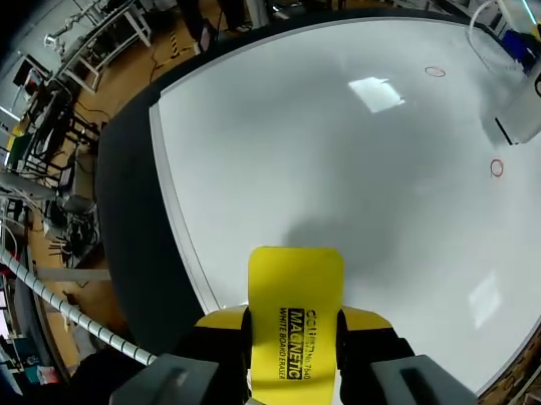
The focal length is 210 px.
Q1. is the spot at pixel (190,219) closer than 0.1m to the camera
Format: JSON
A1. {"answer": false}

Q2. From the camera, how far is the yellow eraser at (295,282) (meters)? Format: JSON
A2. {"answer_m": 0.093}

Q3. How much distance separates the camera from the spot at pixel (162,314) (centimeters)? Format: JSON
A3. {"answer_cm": 17.9}

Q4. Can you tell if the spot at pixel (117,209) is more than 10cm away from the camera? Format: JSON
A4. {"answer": true}

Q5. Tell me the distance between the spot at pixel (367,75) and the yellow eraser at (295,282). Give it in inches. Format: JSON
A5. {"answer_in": 9.5}

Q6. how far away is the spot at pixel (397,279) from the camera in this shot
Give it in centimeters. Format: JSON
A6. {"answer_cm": 14.5}

